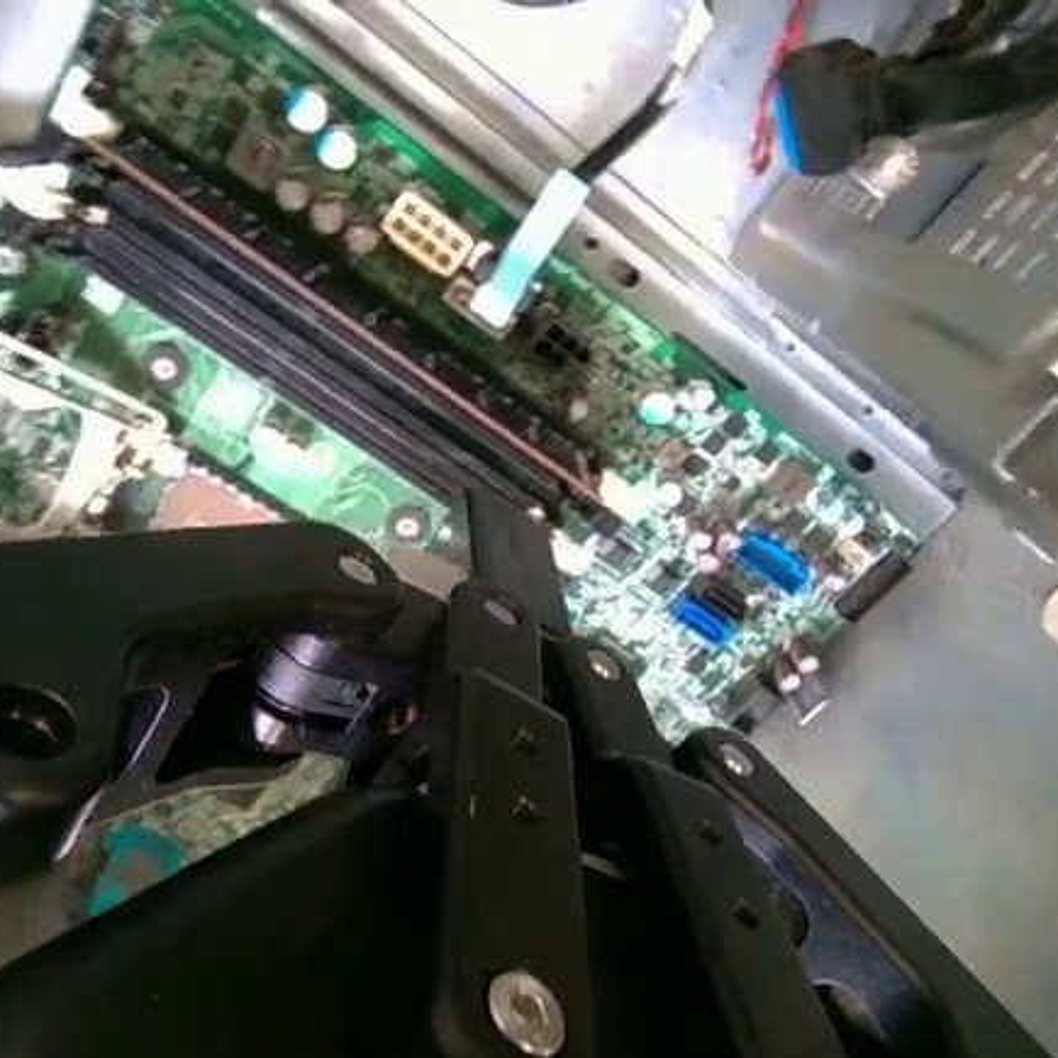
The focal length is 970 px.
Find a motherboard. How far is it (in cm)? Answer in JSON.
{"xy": [264, 266], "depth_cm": 20.6}
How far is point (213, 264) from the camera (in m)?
0.23
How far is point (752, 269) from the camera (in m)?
0.23
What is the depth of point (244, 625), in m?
0.10
